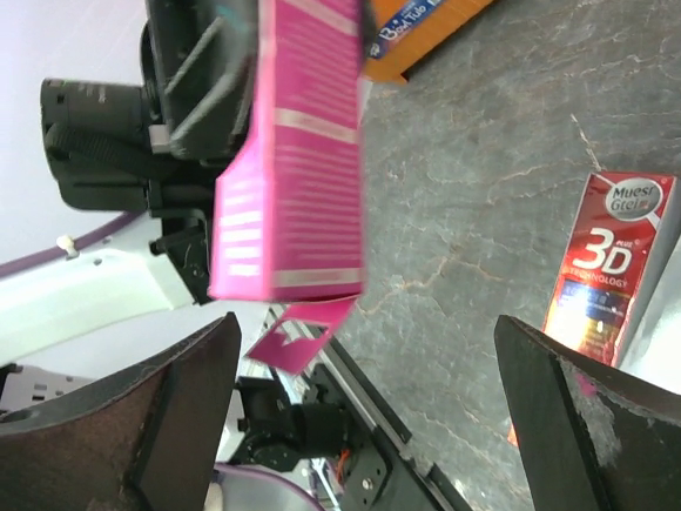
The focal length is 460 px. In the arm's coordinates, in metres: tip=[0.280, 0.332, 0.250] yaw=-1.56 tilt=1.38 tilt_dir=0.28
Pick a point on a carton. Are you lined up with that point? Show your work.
Carton: at (292, 159)
Where the gripper would land if lowered straight down: (367, 328)
Gap right in the picture ≈ 0.035 m (measured in the arm's xy plane; from this camera angle, the point appears left of the landing spot)
Gap up in the picture ≈ 0.027 m
Picture right, in the arm's axes = (cos(yaw), sin(yaw)) = (cos(-1.56), sin(-1.56)) = (0.011, -1.000)
Picture up, in the arm's axes = (-sin(yaw), cos(yaw)) = (1.000, 0.011)
Move = gap right · picture right + gap up · picture up = 0.035 · (0.011, -1.000) + 0.027 · (1.000, 0.011) = (0.027, -0.035) m
New position = tip + move = (0.280, 0.332) + (0.027, -0.035) = (0.307, 0.297) m
Length of the move = √(0.027² + (-0.035)²) = 0.044 m
Lined up (within 0.02 m)? 0.044 ≥ 0.02, so no
